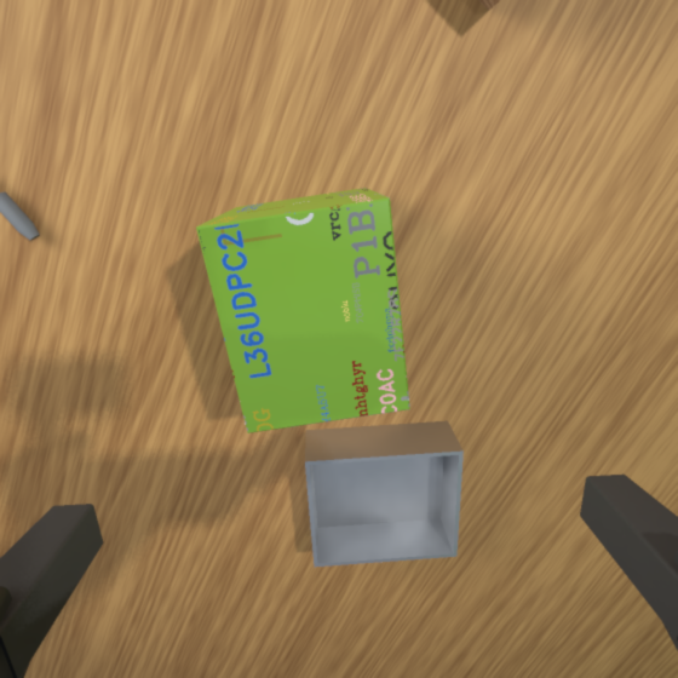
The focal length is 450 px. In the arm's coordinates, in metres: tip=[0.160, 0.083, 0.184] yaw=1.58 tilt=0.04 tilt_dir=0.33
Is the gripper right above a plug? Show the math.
Plug: pixel (17, 217)
Where the gripper would land: (329, 338)
Gap right in the picture ≈ -0.176 m
Gap up in the picture ≈ 0.051 m
Picture right, in the arm's axes = (cos(yaw), sin(yaw)) = (cos(1.58), sin(1.58)) = (-0.009, 1.000)
Picture up, in the arm's axes = (-sin(yaw), cos(yaw)) = (-1.000, -0.009)
Move = gap right · picture right + gap up · picture up = -0.176 · (-0.009, 1.000) + 0.051 · (-1.000, -0.009) = (-0.049, -0.176) m
Target = tip + move = (0.160, 0.083) + (-0.049, -0.176) = (0.111, -0.093) m
Length of the move = √((-0.049)² + (-0.176)²) = 0.183 m
Lined up (within 0.02 m)? 0.183 ≥ 0.02, so no
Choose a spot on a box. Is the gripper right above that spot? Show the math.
Box: pixel (309, 308)
Where the gripper would land: (329, 338)
Gap right in the picture ≈ -0.009 m
Gap up in the picture ≈ 0.015 m
Picture right, in the arm's axes = (cos(yaw), sin(yaw)) = (cos(1.58), sin(1.58)) = (-0.009, 1.000)
Picture up, in the arm's axes = (-sin(yaw), cos(yaw)) = (-1.000, -0.009)
Move = gap right · picture right + gap up · picture up = -0.009 · (-0.009, 1.000) + 0.015 · (-1.000, -0.009) = (-0.015, -0.009) m
Target = tip + move = (0.160, 0.083) + (-0.015, -0.009) = (0.145, 0.074) m
Length of the move = √((-0.015)² + (-0.009)²) = 0.017 m
Lined up (within 0.02 m)? 0.017 < 0.02, so yes
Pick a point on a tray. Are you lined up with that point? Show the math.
Tray: pixel (383, 493)
Where the gripper would land: (329, 338)
Gap right in the picture ≈ 0.036 m
Gap up in the picture ≈ -0.166 m
Picture right, in the arm's axes = (cos(yaw), sin(yaw)) = (cos(1.58), sin(1.58)) = (-0.009, 1.000)
Picture up, in the arm's axes = (-sin(yaw), cos(yaw)) = (-1.000, -0.009)
Move = gap right · picture right + gap up · picture up = 0.036 · (-0.009, 1.000) + (-0.166) · (-1.000, -0.009) = (0.166, 0.037) m
Target = tip + move = (0.160, 0.083) + (0.166, 0.037) = (0.326, 0.120) m
Length of the move = √(0.166² + 0.037²) = 0.170 m
Lined up (within 0.02 m)? 0.170 ≥ 0.02, so no
